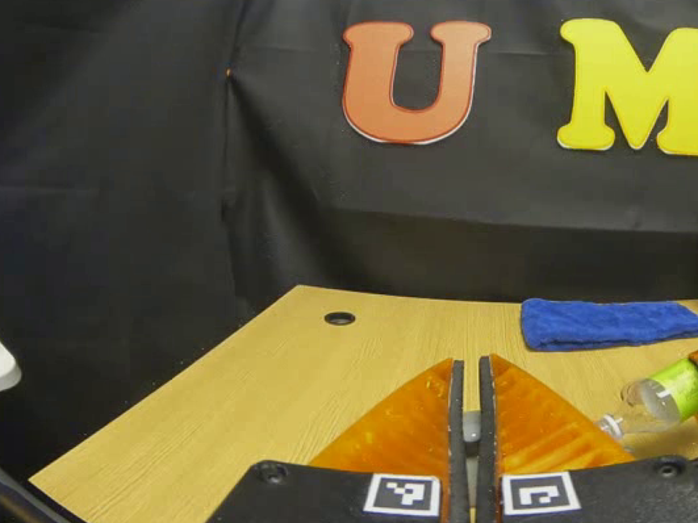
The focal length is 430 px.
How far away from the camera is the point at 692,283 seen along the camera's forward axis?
1.970ft

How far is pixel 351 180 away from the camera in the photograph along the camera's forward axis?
80.2cm

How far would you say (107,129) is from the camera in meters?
0.631

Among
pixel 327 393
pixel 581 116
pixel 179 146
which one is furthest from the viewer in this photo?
pixel 179 146

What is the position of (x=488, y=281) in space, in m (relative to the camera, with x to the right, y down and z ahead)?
(0.256, 0.048, 0.752)

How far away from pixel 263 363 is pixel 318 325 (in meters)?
0.153

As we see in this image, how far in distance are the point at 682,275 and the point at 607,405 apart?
1.342 feet

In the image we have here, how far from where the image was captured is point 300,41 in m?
0.788

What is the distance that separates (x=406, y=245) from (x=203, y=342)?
50.6 cm

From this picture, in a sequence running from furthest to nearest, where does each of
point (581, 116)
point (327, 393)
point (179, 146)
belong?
point (179, 146) → point (581, 116) → point (327, 393)

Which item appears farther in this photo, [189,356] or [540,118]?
[189,356]

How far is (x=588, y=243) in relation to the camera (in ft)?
2.156

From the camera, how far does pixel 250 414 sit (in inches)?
17.24

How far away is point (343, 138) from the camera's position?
2.606ft

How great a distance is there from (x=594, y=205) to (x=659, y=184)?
133 millimetres

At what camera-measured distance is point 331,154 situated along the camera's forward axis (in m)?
0.806

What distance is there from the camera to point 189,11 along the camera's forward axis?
0.687 m

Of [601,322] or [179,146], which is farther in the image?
[179,146]

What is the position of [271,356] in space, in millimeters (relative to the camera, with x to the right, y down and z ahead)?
(-114, 152, 575)

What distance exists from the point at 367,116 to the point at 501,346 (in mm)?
537

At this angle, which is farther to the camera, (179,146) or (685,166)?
(179,146)

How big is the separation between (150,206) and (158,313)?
23.1 cm

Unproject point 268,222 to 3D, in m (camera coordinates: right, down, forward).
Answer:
(-0.176, -0.089, 0.903)
